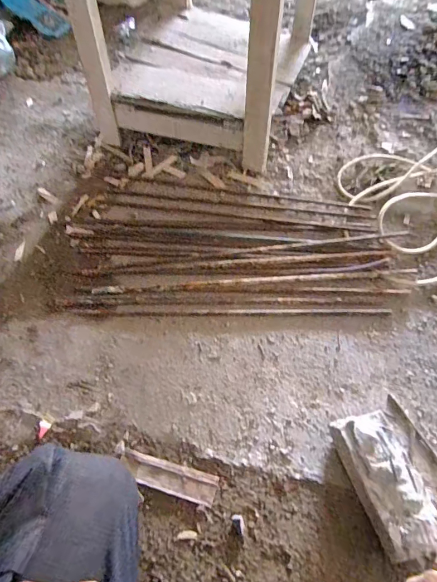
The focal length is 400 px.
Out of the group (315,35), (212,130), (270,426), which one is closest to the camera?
(270,426)

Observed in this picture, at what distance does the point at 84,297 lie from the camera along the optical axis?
31.94 inches

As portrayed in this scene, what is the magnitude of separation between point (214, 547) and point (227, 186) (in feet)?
2.435

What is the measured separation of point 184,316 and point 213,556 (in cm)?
39.0

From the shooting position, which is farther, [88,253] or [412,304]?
[88,253]

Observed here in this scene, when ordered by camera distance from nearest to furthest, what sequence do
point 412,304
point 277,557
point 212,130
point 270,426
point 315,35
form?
point 277,557 < point 270,426 < point 412,304 < point 212,130 < point 315,35

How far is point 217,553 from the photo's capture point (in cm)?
58.2

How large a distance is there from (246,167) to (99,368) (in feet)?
1.955

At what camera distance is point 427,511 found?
0.551 meters

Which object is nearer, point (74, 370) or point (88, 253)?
point (74, 370)

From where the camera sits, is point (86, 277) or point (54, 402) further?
point (86, 277)

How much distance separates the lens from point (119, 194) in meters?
0.981

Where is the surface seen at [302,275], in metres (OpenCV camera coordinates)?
(0.169, -0.032, 0.822)

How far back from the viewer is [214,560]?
577 mm

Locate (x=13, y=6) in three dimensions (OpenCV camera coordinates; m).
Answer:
(-0.739, -1.026, 1.391)

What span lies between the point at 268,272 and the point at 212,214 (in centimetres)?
21.8

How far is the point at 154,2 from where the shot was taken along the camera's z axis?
1594 mm

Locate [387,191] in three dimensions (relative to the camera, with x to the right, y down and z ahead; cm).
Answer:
(38.9, -23.2, 94.4)

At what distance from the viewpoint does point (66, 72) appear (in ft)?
4.337

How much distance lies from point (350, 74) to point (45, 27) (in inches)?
43.65

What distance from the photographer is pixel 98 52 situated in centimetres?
87.9

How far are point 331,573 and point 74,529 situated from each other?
37.5cm

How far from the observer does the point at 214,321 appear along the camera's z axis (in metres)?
0.779
